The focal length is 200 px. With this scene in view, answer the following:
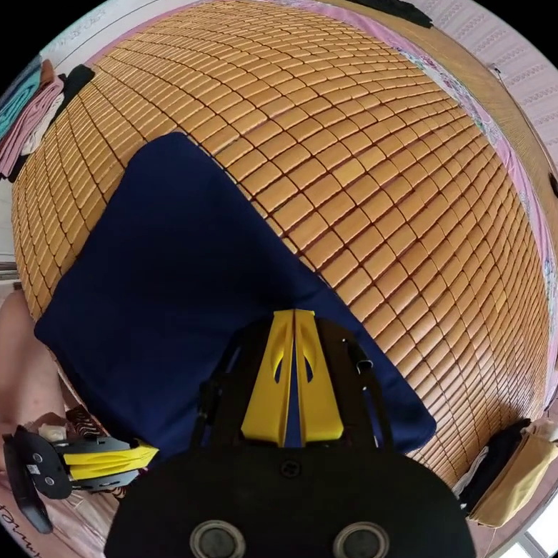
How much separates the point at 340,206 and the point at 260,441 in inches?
6.40

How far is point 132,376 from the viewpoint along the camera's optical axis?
0.14m

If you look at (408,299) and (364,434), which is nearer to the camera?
(364,434)

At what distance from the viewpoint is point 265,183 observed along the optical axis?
5.98 inches

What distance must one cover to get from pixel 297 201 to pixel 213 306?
4.01 inches

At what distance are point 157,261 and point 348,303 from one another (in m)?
0.15

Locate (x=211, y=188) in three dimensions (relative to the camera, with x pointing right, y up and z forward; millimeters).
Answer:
(-52, 70, 144)

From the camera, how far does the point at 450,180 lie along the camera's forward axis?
15.9 centimetres

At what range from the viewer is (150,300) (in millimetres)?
141

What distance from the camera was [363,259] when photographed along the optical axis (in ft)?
0.50

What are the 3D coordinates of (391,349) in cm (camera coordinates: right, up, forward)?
(9.7, -5.8, 14.9)

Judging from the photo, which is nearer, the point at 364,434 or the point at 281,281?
the point at 364,434

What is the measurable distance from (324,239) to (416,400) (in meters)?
0.17

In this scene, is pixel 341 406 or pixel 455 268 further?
pixel 455 268

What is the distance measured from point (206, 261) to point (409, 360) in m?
0.19

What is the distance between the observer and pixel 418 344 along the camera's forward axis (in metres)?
0.15

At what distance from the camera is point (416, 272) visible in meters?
0.15

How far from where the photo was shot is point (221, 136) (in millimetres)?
152

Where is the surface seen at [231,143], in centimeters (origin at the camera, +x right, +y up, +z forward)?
(-4.2, 11.7, 15.2)

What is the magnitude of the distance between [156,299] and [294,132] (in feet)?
0.59

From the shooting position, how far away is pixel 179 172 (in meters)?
0.14
